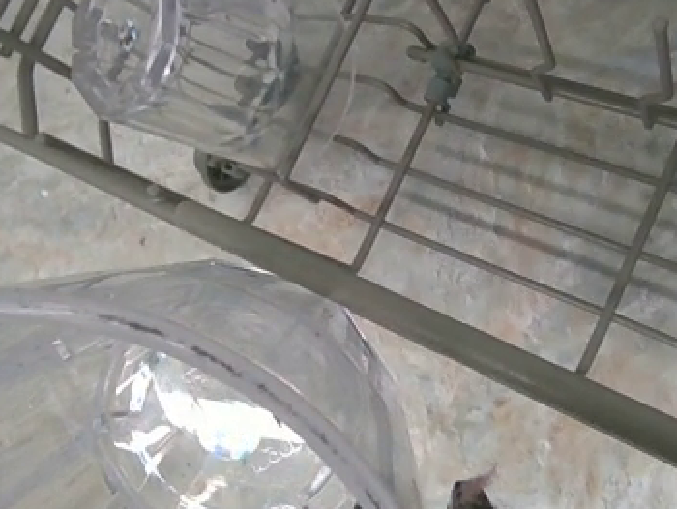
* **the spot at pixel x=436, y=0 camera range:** 376 millimetres
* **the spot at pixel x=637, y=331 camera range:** 301 millimetres
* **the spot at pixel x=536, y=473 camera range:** 306 millimetres
